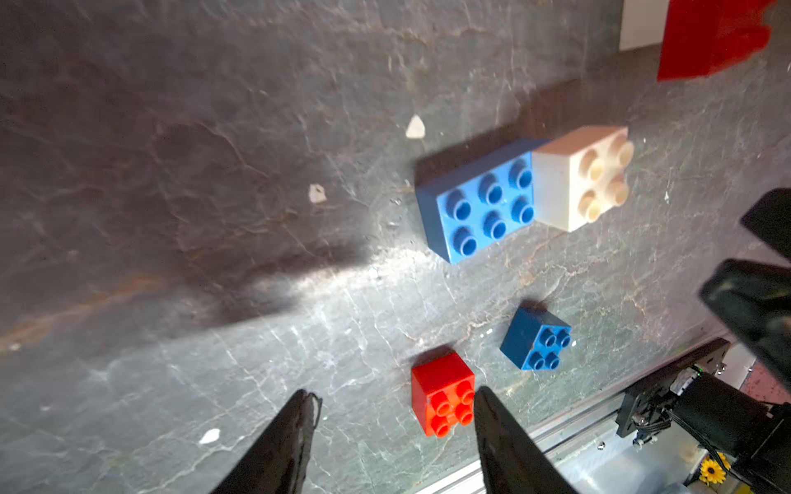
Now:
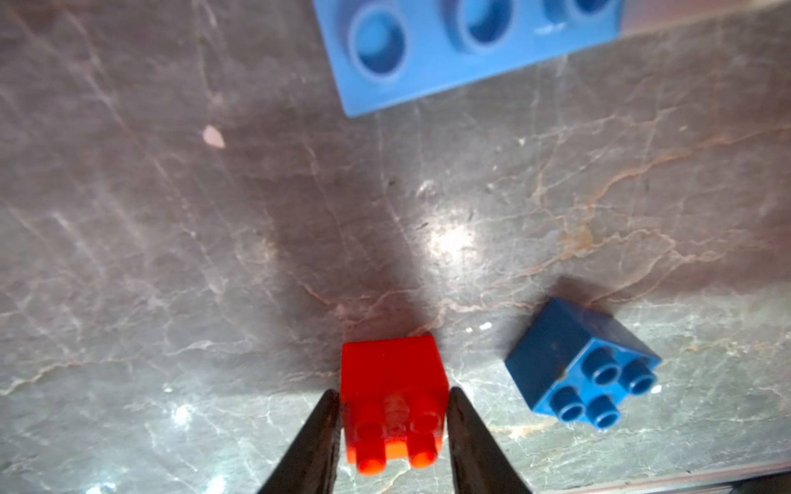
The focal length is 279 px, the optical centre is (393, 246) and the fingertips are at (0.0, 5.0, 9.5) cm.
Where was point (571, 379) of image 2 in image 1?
[536, 347]
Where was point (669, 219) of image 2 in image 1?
[561, 258]
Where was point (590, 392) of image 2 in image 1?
[545, 352]
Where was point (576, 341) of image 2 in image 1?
[534, 328]
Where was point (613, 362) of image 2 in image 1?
[552, 334]
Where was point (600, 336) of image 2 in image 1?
[544, 323]
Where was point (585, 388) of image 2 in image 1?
[542, 350]
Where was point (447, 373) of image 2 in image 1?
[473, 367]
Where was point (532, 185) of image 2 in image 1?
[504, 259]
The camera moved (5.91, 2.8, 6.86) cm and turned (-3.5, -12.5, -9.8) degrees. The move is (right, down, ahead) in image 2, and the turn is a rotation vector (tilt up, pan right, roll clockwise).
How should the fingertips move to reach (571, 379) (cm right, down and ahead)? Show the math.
In image 1: (536, 347)
Lens distortion: small, but non-square pixels can throw off triangulation
Estimated depth ≈ 8.7 cm
Right of the camera ≈ 5.6 cm
Down from the camera ≈ 3.9 cm
From the fingertips = (right, down, depth) - fingertips = (5.6, 3.9, 8.7) - (0.0, 5.0, 9.5) = (5.6, -1.1, -0.8) cm
Is that point where the fingertips would close? no
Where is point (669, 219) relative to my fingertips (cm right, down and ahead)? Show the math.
In image 1: (561, 258)
Lens distortion: small
Corrected for the turn = (561, 258) rotated by (3.5, 12.5, 9.8) degrees = (653, 281)
Disparity in y = 281 - 219 = 62 px
Pixels from centre = 281 - 246 = 35 px
Depth = (focal length * move down - pixels from centre * move ahead) / disparity = (279 * 2.8 - 35 * 6.86) / 62 = (781.2 - 240.1) / 62 = 541.1 / 62 = 8.7 cm
Right of the camera = (x - centre x) * depth / focal length = (669 - 393) * 8.7 / 279 = 8.6 cm
Down from the camera = (y - centre y) * depth / focal length = (219 - 246) * 8.7 / 279 = -0.8 cm
From the fingertips = (right, down, depth) - fingertips = (8.6, -0.8, 8.7) - (0.0, 5.0, 9.5) = (8.6, -5.8, -0.8) cm
Is that point where the fingertips would close? no
